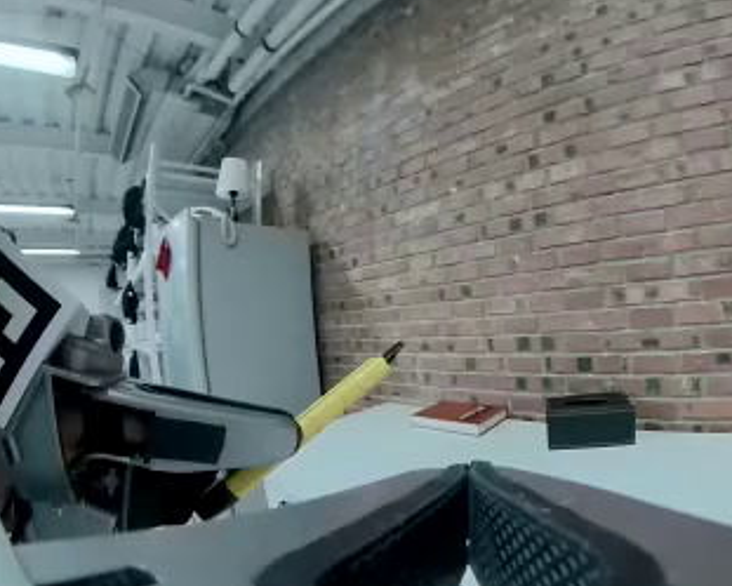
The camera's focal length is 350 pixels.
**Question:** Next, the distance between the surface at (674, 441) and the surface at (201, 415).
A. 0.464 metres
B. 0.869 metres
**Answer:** B

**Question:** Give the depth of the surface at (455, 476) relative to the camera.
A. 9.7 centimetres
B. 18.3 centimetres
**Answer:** A

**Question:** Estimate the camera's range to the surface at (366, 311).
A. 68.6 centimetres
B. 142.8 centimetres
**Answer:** B

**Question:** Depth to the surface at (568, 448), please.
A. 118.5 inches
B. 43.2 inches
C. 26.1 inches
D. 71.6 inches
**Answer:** C

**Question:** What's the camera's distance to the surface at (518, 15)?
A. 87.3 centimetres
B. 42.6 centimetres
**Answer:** A

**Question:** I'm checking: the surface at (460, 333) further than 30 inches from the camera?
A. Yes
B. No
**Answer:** A

